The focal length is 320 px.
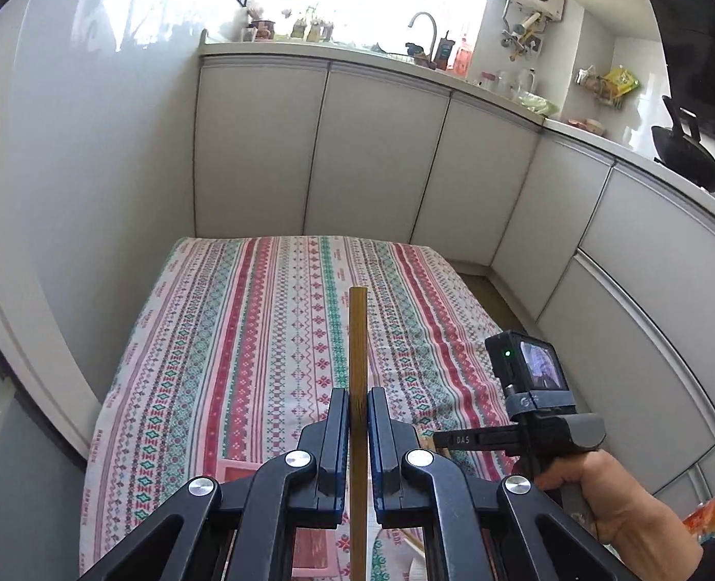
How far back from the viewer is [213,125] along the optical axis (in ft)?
2.734

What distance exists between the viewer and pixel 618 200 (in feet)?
2.138

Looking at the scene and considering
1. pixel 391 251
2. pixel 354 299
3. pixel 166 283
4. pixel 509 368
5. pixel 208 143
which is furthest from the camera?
pixel 208 143

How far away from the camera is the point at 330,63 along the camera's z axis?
77.6cm

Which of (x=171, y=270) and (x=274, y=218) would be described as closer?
(x=171, y=270)

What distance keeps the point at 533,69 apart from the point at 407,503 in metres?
1.871

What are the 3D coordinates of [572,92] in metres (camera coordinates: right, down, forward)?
(1.014, -0.982, 1.026)

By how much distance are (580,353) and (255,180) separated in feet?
3.881

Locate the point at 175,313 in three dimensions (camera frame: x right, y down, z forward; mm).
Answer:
(-271, 29, 415)

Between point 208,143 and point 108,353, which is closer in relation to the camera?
point 108,353

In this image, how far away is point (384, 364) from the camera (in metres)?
0.420

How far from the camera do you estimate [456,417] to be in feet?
1.183

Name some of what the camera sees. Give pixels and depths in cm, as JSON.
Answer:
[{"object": "desk", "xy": [235, 346], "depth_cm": 39.2}]

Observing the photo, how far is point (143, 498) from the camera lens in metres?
0.198

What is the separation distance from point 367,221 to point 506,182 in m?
0.568

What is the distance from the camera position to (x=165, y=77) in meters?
0.527

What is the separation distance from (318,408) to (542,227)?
1.036 m

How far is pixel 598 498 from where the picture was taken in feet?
0.456
